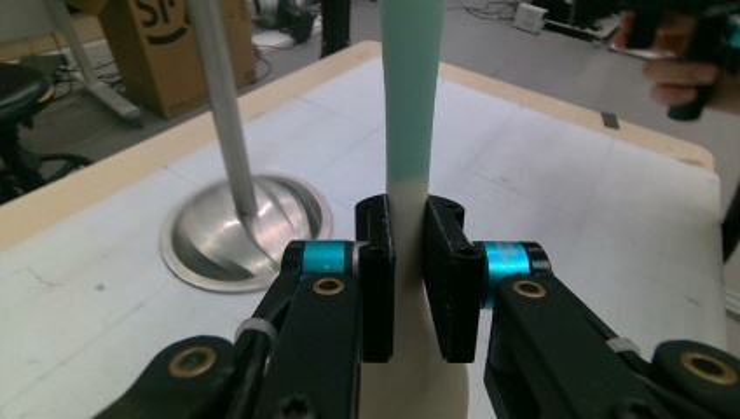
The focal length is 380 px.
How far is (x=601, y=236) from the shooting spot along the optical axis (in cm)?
37.1

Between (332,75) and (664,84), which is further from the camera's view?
(332,75)

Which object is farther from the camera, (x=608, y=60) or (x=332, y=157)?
(x=608, y=60)

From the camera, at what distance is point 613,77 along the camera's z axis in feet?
7.896

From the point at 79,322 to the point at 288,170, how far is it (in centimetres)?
22.2

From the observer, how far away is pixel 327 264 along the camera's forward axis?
0.078m

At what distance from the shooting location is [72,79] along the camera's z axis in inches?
73.73

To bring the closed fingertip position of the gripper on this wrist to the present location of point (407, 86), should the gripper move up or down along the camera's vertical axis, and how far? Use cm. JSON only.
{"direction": "up", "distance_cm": 3.4}

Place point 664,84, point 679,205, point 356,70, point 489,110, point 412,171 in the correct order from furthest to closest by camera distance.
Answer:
point 356,70
point 489,110
point 679,205
point 664,84
point 412,171

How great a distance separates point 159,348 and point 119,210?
158 mm

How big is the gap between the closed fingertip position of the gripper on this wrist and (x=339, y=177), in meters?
0.300

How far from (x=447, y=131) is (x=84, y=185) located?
16.31 inches

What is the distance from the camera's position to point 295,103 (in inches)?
20.24

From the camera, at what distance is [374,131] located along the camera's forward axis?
18.83 inches

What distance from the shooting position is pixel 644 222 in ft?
1.287

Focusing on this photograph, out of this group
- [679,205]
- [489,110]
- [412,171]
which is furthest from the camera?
[489,110]

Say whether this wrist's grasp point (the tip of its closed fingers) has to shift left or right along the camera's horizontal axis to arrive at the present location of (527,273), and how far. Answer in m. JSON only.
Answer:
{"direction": "right", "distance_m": 0.022}

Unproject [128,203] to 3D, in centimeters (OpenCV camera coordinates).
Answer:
(-22.9, -0.6, 35.6)

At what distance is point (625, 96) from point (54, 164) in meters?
2.744

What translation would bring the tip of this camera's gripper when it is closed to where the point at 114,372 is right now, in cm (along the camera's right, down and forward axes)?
(-17.6, 9.9, 13.1)

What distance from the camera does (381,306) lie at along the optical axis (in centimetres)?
7.6

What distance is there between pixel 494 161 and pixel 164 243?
0.359 meters

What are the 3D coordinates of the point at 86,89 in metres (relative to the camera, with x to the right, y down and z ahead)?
(-1.368, -0.577, 1.809)

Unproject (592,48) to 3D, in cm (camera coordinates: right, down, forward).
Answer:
(164.4, -119.7, 278.2)

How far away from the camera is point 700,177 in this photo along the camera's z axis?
0.462m

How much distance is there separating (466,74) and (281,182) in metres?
0.435
